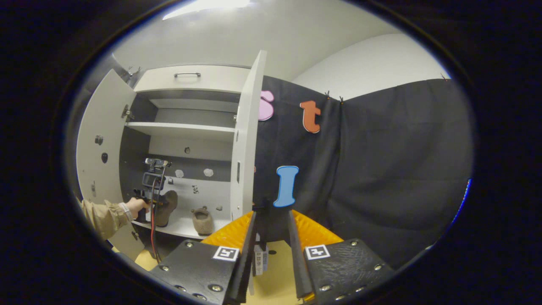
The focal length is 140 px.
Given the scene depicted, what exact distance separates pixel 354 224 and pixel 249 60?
238.6 cm

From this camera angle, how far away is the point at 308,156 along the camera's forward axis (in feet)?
2.715

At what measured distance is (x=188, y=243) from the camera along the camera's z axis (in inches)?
2.42

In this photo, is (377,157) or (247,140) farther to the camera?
(377,157)

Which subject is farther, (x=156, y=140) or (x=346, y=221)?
(x=346, y=221)

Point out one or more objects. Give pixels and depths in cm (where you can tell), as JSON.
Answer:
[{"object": "shelf", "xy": [180, 128], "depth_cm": 40.7}, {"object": "sleeve", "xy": [101, 215]}, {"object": "handle", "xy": [187, 74], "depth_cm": 36.0}]

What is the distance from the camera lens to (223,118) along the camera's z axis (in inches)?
26.53

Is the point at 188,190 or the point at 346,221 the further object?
the point at 346,221

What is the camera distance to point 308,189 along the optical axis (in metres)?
0.809

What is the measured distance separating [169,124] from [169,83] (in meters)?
0.191

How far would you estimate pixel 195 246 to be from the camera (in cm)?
6.1

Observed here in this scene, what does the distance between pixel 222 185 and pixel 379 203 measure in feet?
2.971

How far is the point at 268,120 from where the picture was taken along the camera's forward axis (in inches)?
29.95

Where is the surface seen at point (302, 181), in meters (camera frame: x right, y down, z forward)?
(0.190, 0.183, 0.812)

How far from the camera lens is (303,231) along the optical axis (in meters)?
0.097

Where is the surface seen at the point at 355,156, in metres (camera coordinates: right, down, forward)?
(0.560, 0.005, 0.787)

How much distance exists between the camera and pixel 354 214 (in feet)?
2.224

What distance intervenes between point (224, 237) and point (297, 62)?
2.374m
